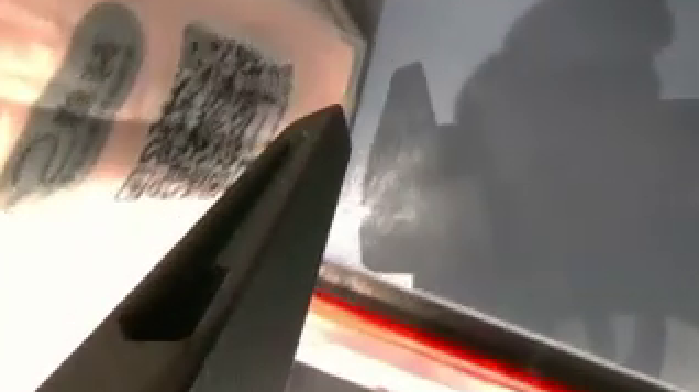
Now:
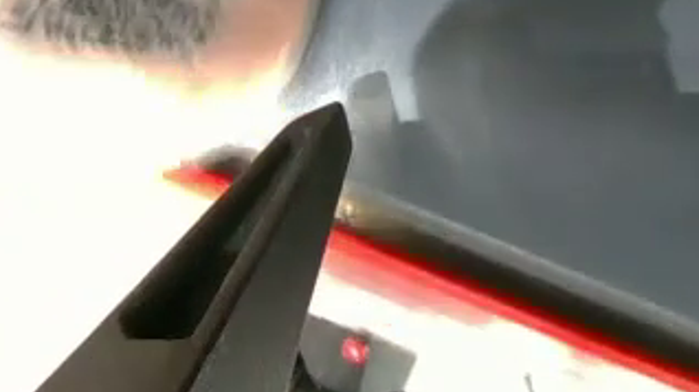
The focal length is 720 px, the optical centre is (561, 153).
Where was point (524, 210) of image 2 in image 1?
[527, 286]
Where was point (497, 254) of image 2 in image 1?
[506, 325]
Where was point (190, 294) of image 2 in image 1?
on the gripper
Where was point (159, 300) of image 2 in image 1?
on the gripper
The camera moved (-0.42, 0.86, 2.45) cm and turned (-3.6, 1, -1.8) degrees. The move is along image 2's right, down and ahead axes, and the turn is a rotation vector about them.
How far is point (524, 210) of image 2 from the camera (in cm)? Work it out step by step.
In image 1: (527, 286)
Lens distortion: small
Without the rotation = (527, 286) rotated by (3.6, -1, 1.8) degrees = (511, 238)
Shift in y = 238 − 210 = 28 px
Pixels from centre = 238 − 153 = 85 px
Depth = (focal length × move down − pixels from centre × move ahead) / shift = (720 × 0.86 − 85 × 2.45) / 28 = (619.2 − 208.25) / 28 = 410.95 / 28 = 14.7 cm
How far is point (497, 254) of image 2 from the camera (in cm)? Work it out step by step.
In image 1: (506, 325)
Lens distortion: small
Without the rotation = (506, 325) rotated by (3.6, -1, 1.8) degrees = (490, 276)
Shift in y = 276 − 254 = 22 px
Pixels from centre = 276 − 153 = 123 px
Depth = (focal length × move down − pixels from centre × move ahead) / shift = (720 × 0.86 − 123 × 2.45) / 22 = (619.2 − 301.35) / 22 = 317.85 / 22 = 14.4 cm
